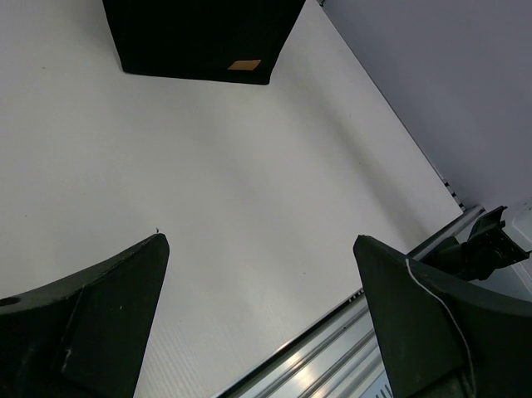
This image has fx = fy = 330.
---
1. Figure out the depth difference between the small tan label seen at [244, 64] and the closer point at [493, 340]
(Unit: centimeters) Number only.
46.8
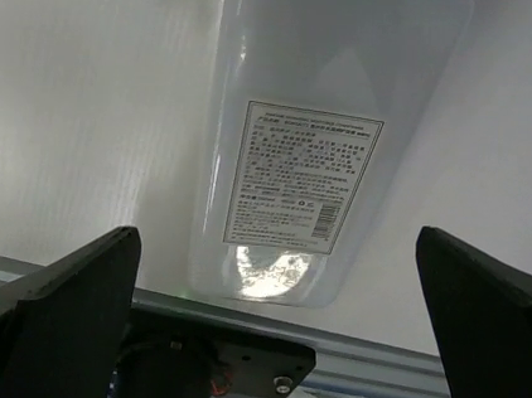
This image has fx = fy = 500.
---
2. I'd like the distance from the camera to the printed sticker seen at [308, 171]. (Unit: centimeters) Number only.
18.4
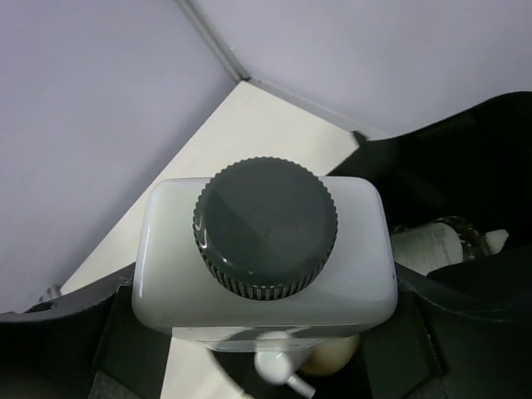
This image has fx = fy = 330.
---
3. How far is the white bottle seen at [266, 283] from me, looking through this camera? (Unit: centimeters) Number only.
7.0
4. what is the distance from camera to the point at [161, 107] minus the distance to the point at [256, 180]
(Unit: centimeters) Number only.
71.0
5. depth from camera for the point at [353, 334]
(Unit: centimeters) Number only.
10.1
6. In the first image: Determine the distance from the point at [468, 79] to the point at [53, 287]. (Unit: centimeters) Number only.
88.5
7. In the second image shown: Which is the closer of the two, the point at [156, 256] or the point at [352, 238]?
point at [352, 238]
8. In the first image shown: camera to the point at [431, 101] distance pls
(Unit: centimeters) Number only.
80.4
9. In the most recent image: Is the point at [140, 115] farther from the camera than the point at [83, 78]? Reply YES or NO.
YES
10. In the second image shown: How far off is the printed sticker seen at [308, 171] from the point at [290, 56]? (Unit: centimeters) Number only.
4.8
